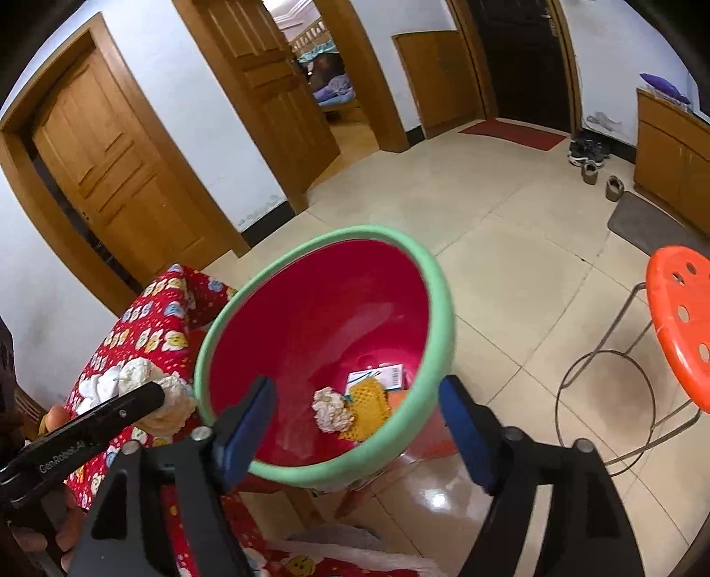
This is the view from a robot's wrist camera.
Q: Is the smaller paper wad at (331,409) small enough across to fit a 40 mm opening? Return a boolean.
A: false
